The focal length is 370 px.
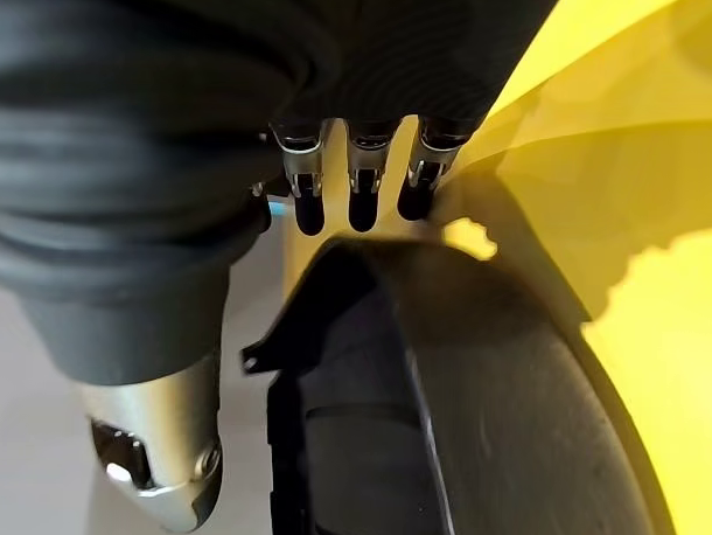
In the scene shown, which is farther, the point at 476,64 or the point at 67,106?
the point at 476,64

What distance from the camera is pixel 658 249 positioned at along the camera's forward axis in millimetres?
95

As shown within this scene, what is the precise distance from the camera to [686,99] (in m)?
0.091

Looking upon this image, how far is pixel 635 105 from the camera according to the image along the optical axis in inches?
3.97

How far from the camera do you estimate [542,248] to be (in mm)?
125

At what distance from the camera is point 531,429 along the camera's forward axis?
85mm

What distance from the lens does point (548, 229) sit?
0.404ft

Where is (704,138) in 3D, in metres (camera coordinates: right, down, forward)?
(0.079, -0.029, 0.087)

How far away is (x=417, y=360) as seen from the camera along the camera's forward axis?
0.084 metres

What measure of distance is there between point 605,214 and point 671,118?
26mm

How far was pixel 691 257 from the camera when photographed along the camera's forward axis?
0.089m

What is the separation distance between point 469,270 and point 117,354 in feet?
0.297

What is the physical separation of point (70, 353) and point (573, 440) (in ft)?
0.351

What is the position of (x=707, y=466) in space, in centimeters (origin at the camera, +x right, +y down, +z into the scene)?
(8.1, 4.6, 8.4)

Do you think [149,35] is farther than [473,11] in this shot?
No

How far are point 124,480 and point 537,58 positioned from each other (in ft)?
0.555

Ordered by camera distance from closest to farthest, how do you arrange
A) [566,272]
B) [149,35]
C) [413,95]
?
1. [149,35]
2. [413,95]
3. [566,272]

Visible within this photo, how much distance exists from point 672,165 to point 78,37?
0.387ft

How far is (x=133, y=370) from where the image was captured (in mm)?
65

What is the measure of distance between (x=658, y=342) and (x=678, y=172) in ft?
0.136

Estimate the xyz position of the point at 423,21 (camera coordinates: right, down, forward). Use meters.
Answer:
(0.011, -0.041, 0.065)

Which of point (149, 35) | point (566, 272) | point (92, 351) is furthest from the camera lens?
point (566, 272)

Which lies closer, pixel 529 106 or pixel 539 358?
pixel 539 358
